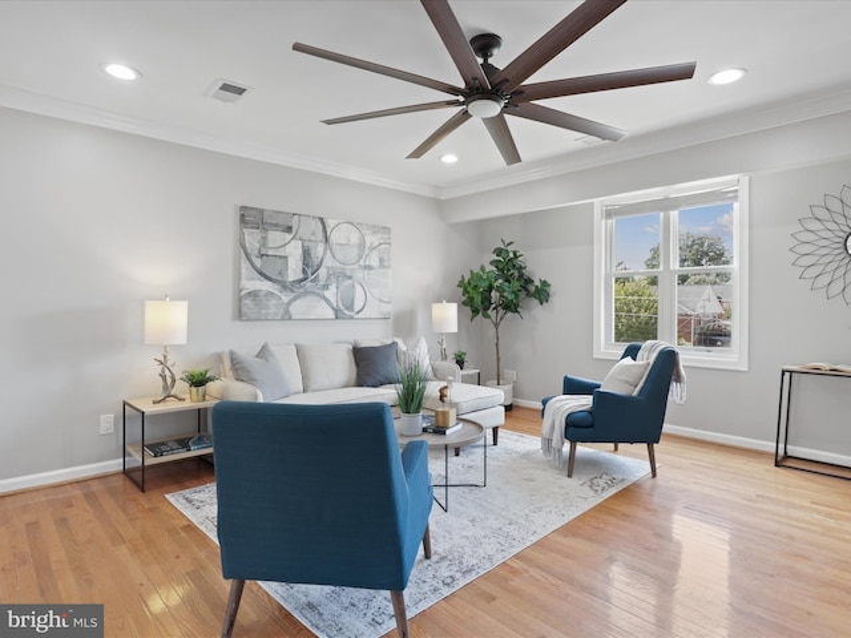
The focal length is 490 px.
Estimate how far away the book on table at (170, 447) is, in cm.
349.2
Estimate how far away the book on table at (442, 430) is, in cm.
306.1
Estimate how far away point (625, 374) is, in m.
3.58
